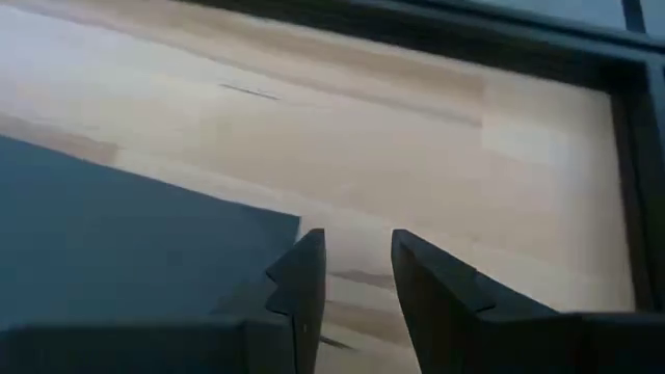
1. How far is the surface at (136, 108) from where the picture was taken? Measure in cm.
17.1 centimetres
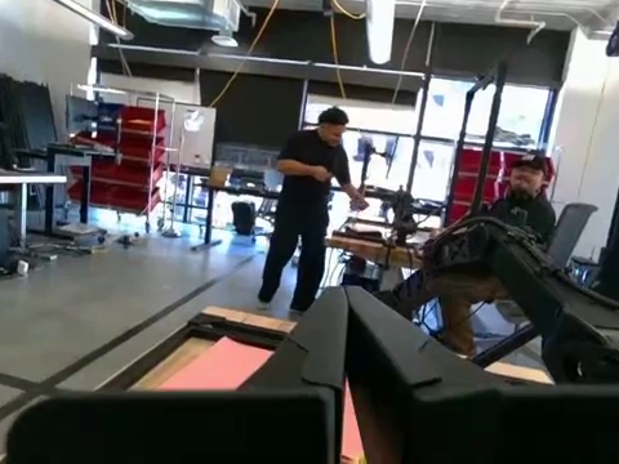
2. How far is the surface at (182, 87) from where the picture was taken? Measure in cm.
499.1 centimetres
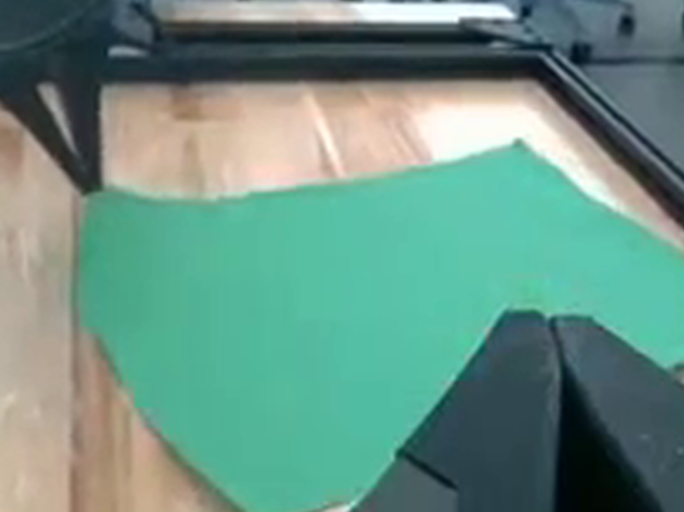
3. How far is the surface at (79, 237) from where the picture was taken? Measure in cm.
56.4 centimetres
